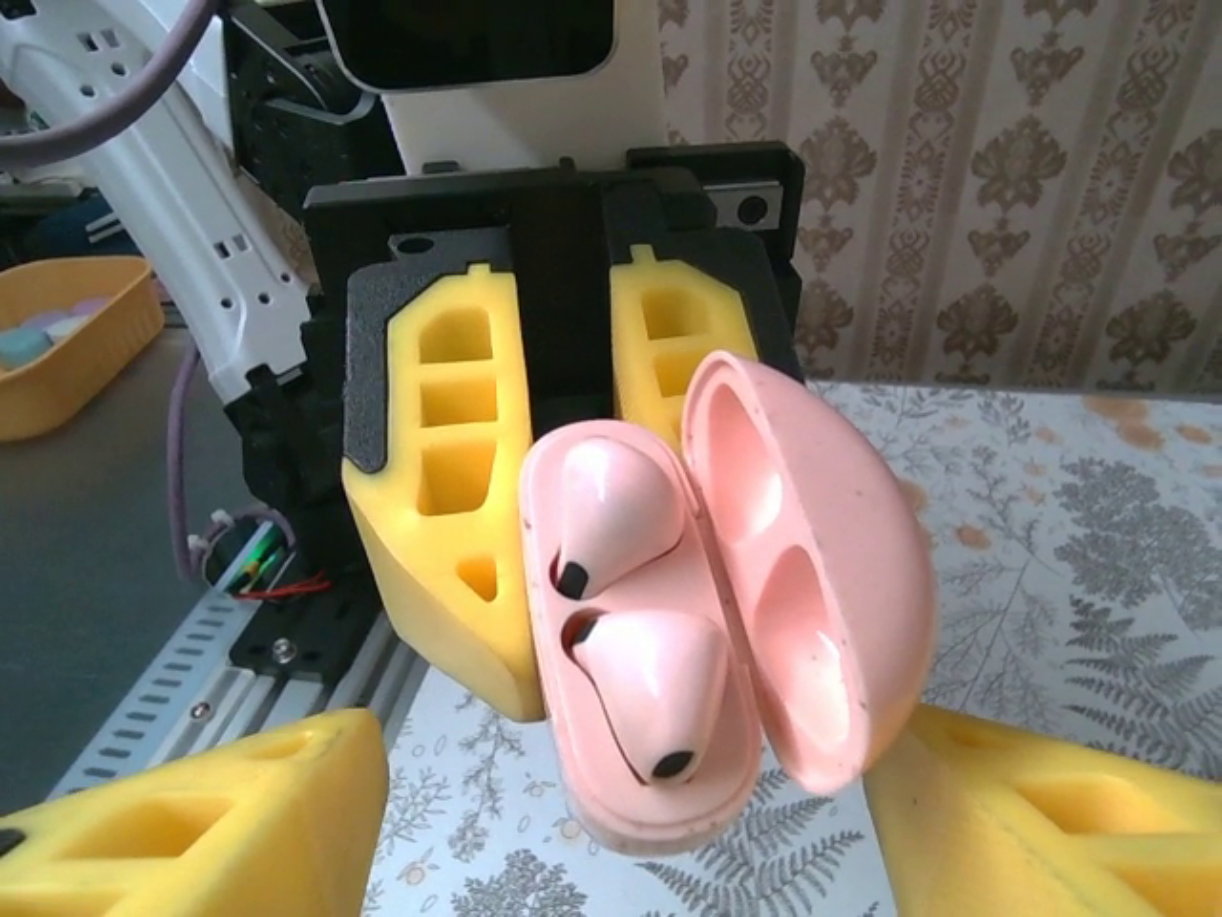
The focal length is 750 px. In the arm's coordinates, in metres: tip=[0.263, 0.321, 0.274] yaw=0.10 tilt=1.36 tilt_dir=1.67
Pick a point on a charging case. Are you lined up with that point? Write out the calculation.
Charging case: at (640, 812)
Where the gripper would land, going straight down: (626, 742)
Gap right in the picture ≈ 0.001 m
Gap up in the picture ≈ -0.017 m
Picture right, in the arm's axes = (cos(yaw), sin(yaw)) = (cos(0.10), sin(0.10)) = (0.995, 0.100)
Picture up, in the arm's axes = (-sin(yaw), cos(yaw)) = (-0.100, 0.995)
Move = gap right × picture right + gap up × picture up = 0.001 × (0.995, 0.100) + (-0.017) × (-0.100, 0.995) = (0.003, -0.017) m
Goal = tip + move = (0.263, 0.321) + (0.003, -0.017) = (0.266, 0.304) m
Length of the move = √(0.003² + (-0.017)²) = 0.017 m
Lined up (within 0.02 m)? 0.017 < 0.02, so yes
